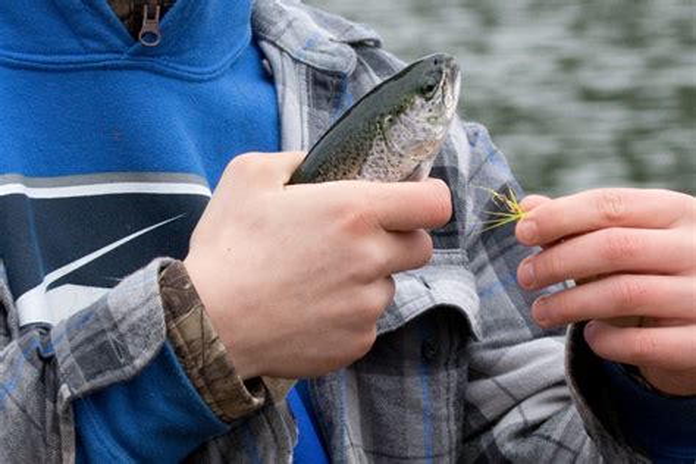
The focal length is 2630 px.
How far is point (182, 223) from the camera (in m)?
1.276
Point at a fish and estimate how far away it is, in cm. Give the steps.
Pixel: (389, 128)
Endpoints: (288, 182), (460, 77)
Size in pixels = √((460 − 288)² + (182 − 77)²) = 202 px
Real size ≈ 9.0 cm
Depth = focal length × real size / size in pixels = 2630 × 9.0 / 202 = 117.2 cm
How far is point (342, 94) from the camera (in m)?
1.361
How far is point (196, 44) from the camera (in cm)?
130.0
